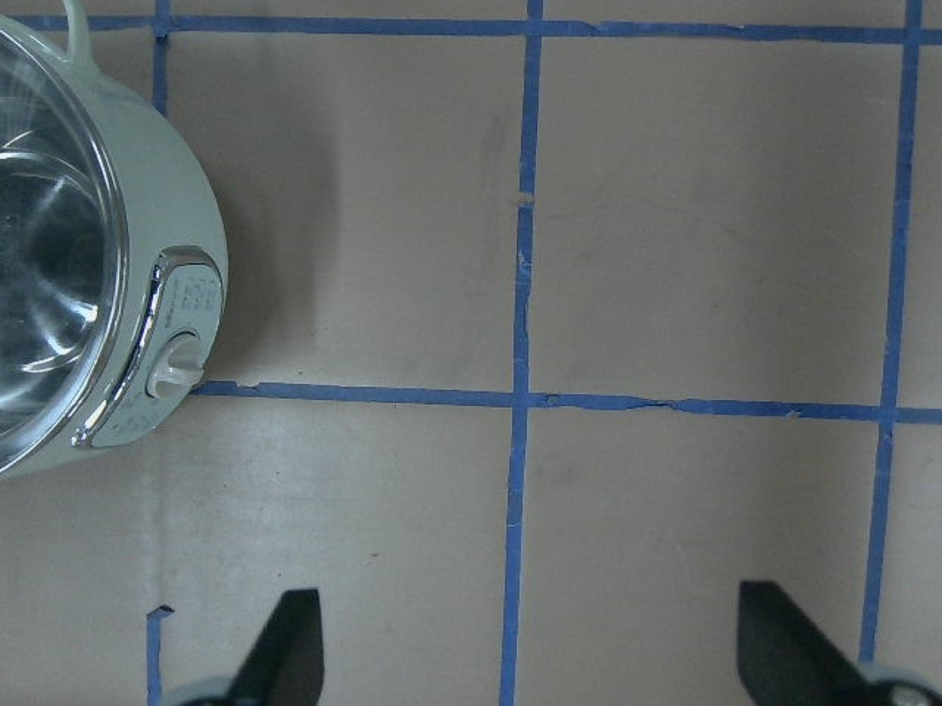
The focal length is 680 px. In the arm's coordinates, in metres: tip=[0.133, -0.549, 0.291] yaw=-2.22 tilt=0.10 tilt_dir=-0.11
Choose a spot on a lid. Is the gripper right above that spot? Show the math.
Lid: pixel (61, 206)
Where the gripper would land: (517, 438)
Offset right in the image ~ -0.271 m
Offset up in the image ~ 0.149 m
Image right, in the arm's axes = (cos(yaw), sin(yaw)) = (cos(-2.22), sin(-2.22)) = (-0.605, -0.797)
Image up, in the arm's axes = (-sin(yaw), cos(yaw)) = (0.797, -0.605)
Move = offset right * image right + offset up * image up = -0.271 * (-0.605, -0.797) + 0.149 * (0.797, -0.605) = (0.283, 0.126) m
New position = tip + move = (0.133, -0.549) + (0.283, 0.126) = (0.416, -0.423) m
Distance to move = sqrt(0.283**2 + 0.126**2) = 0.310 m
Lined up (within 0.02 m)? 0.310 >= 0.02, so no
